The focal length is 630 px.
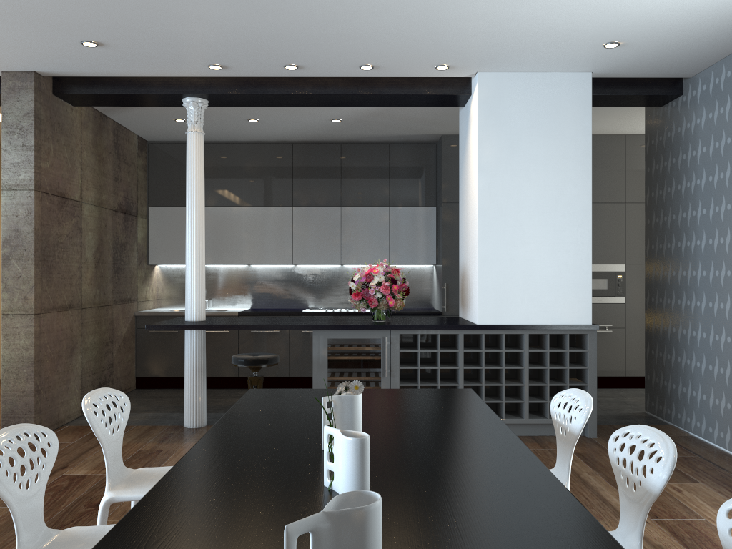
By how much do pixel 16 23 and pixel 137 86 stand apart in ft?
4.33

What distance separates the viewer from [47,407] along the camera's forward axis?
5.35 meters

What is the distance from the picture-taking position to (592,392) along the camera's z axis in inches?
206

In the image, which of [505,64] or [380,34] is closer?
[380,34]

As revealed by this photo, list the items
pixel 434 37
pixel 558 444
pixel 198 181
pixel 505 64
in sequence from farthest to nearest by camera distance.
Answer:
pixel 198 181
pixel 505 64
pixel 434 37
pixel 558 444

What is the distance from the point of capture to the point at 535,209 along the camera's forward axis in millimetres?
5176

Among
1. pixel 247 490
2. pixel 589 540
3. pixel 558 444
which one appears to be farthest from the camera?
pixel 558 444

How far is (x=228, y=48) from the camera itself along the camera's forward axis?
4625 mm

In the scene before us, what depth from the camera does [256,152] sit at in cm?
784

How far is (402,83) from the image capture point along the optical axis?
5452 millimetres

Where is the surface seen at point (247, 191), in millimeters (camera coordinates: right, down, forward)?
(-1463, -1021, 7839)

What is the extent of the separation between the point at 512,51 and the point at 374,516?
420cm

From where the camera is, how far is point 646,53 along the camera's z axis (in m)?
4.73

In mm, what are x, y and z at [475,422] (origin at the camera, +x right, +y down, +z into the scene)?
(452, 615, 2627)

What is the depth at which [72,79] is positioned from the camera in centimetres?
544

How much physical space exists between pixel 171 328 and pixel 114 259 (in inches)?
81.9

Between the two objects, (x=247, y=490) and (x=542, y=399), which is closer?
(x=247, y=490)

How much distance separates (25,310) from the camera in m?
5.14

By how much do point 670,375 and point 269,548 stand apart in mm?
5183

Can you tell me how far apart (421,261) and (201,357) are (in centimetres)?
323

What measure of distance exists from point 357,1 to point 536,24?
123cm

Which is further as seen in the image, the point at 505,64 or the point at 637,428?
the point at 505,64

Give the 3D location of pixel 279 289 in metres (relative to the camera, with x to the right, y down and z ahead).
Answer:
(-1.12, 0.20, 8.21)
